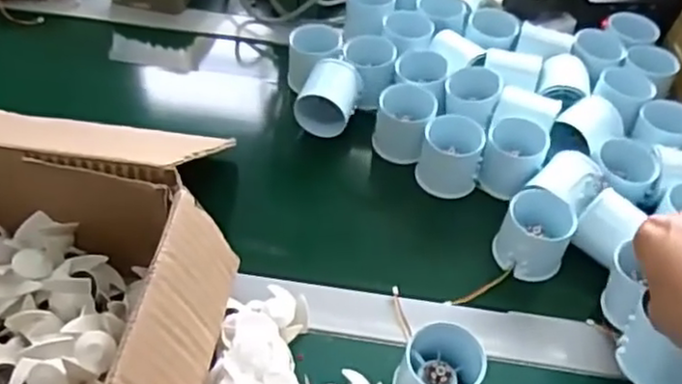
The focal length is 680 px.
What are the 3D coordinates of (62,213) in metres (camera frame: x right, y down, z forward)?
(-0.192, 0.015, 0.468)

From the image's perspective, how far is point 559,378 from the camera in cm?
47.2

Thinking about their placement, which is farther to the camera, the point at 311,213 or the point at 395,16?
the point at 311,213

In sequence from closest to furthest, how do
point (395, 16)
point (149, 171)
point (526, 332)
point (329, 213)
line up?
point (149, 171) → point (526, 332) → point (395, 16) → point (329, 213)

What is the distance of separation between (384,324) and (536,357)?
116mm

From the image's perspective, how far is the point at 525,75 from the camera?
2.147 ft

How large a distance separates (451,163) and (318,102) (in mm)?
137

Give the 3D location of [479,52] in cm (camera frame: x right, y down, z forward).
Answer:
(13.6, -13.6, 66.5)

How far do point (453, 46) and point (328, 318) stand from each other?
315mm

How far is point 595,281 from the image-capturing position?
1.790 ft

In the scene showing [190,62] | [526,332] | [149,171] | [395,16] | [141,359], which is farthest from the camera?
[190,62]

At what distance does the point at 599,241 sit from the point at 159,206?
0.338m

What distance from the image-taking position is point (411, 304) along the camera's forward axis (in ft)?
1.725

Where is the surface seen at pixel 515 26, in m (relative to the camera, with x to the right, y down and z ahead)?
(0.180, -0.171, 0.703)

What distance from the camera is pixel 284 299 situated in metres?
0.502

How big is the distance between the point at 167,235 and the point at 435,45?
0.386m

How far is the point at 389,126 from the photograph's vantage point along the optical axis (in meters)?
0.631

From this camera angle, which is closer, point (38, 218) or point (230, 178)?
point (38, 218)

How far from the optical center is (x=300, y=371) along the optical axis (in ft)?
1.562

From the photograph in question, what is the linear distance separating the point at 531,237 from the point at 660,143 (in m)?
0.182

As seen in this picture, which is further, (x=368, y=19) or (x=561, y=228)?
(x=368, y=19)

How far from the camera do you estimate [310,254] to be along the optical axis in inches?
37.63

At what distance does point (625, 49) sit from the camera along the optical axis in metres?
0.686
